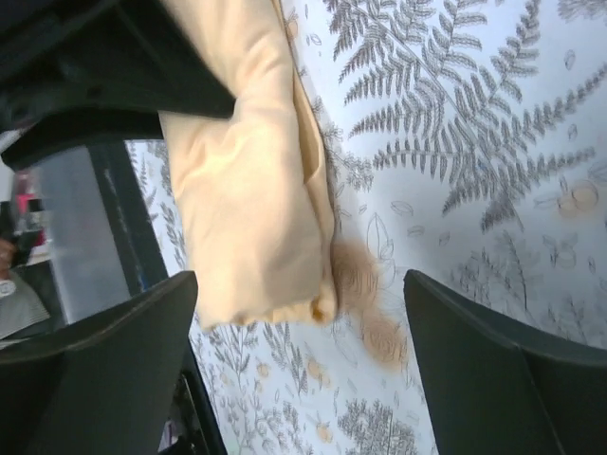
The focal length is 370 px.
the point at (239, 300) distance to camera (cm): 19.5
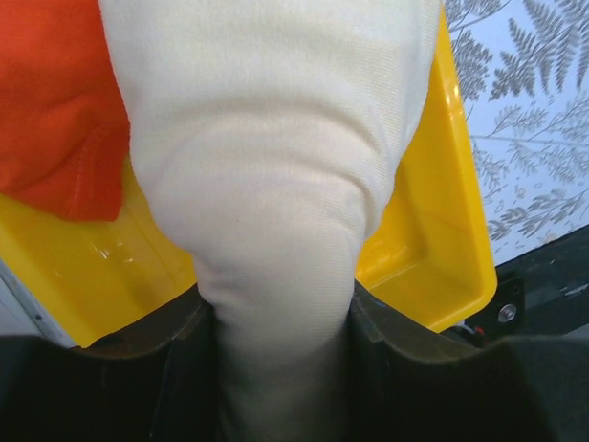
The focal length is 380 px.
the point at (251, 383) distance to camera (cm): 9.8
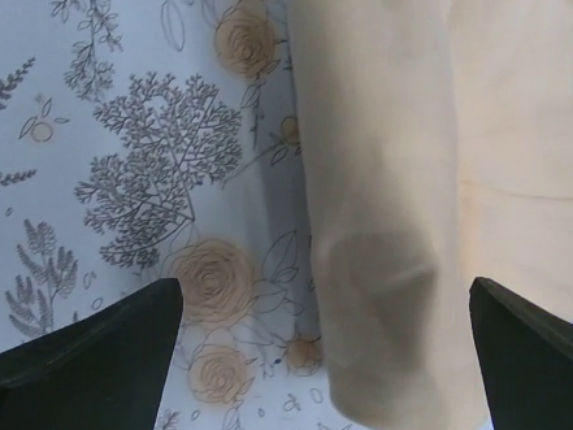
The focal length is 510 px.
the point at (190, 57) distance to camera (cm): 22.0
